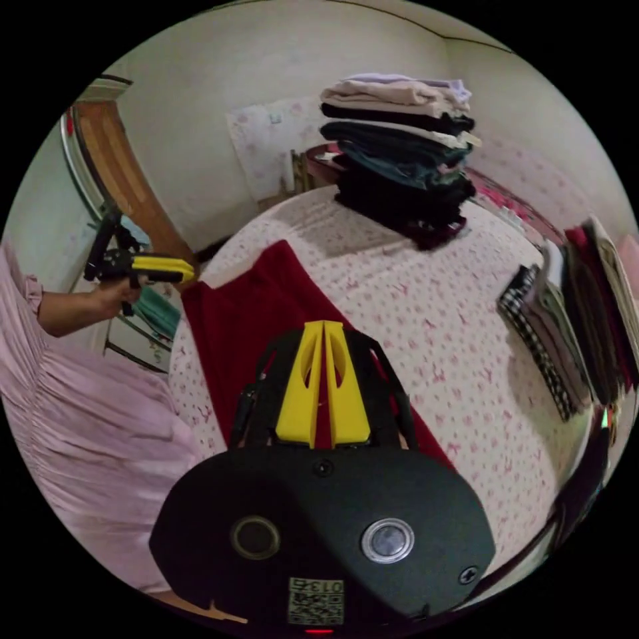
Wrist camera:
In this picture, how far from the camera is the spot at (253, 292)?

Approx. 363 millimetres.

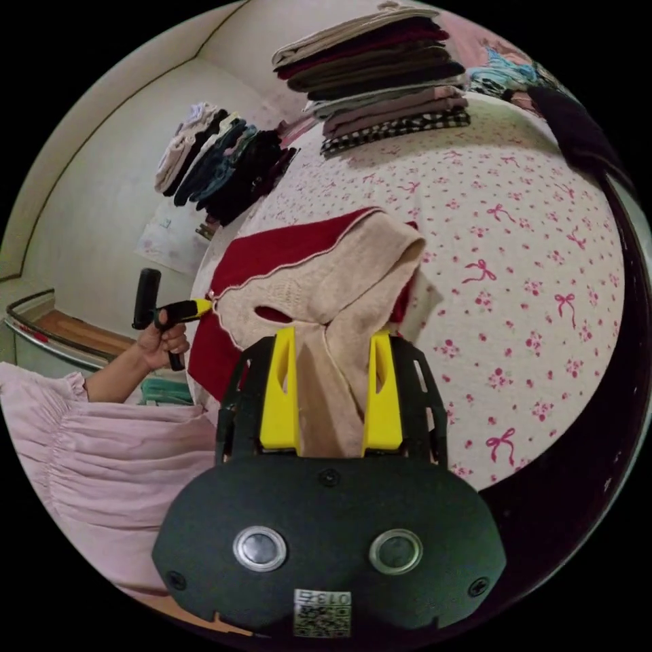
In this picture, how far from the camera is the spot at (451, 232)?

Approx. 160 millimetres.

